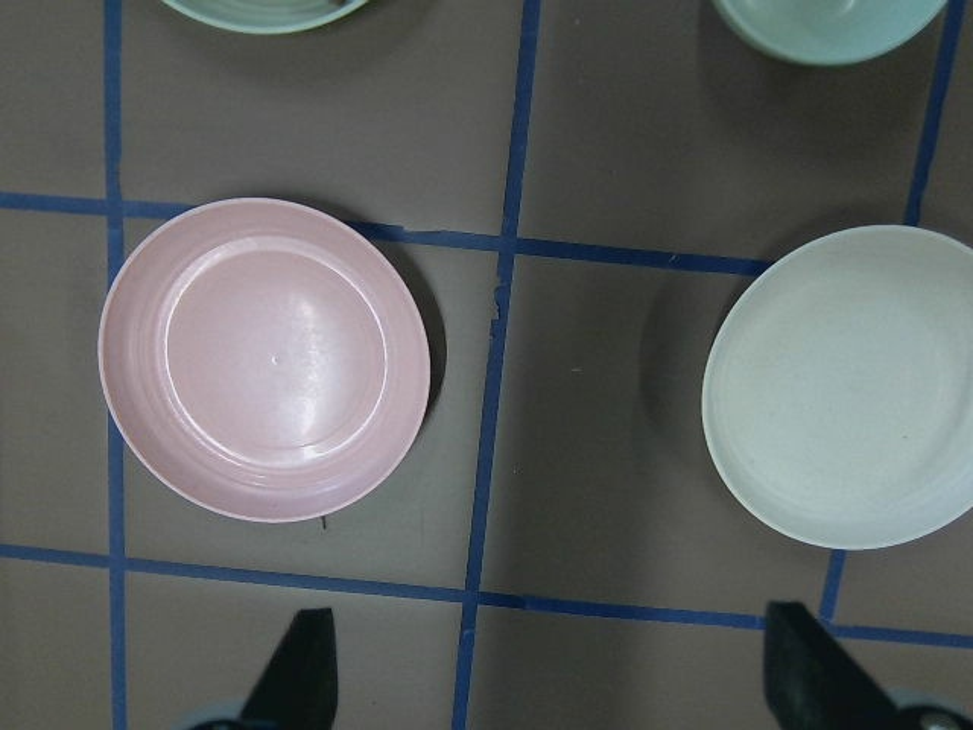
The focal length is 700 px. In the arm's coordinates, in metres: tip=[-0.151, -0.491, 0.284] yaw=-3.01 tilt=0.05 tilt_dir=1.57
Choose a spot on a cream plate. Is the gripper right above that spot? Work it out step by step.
Cream plate: at (843, 408)
Where the gripper would land: (516, 380)
Gap right in the image ≈ 0.206 m
Gap up in the image ≈ -0.020 m
Image right, in the arm's axes = (cos(yaw), sin(yaw)) = (cos(-3.01), sin(-3.01)) = (-0.991, -0.131)
Image up, in the arm's axes = (-sin(yaw), cos(yaw)) = (0.131, -0.991)
Move = gap right * image right + gap up * image up = 0.206 * (-0.991, -0.131) + (-0.020) * (0.131, -0.991) = (-0.207, -0.007) m
Goal = tip + move = (-0.151, -0.491) + (-0.207, -0.007) = (-0.358, -0.498) m
Length of the move = sqrt((-0.207)^2 + (-0.007)^2) = 0.207 m
Lined up (within 0.02 m)? 0.207 >= 0.02, so no
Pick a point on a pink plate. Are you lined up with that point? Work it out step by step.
Pink plate: at (263, 358)
Where the gripper would land: (516, 380)
Gap right in the image ≈ -0.162 m
Gap up in the image ≈ 0.018 m
Image right, in the arm's axes = (cos(yaw), sin(yaw)) = (cos(-3.01), sin(-3.01)) = (-0.991, -0.131)
Image up, in the arm's axes = (-sin(yaw), cos(yaw)) = (0.131, -0.991)
Move = gap right * image right + gap up * image up = -0.162 * (-0.991, -0.131) + 0.018 * (0.131, -0.991) = (0.163, 0.003) m
Goal = tip + move = (-0.151, -0.491) + (0.163, 0.003) = (0.012, -0.488) m
Length of the move = sqrt(0.163^2 + 0.003^2) = 0.163 m
Lined up (within 0.02 m)? 0.163 >= 0.02, so no
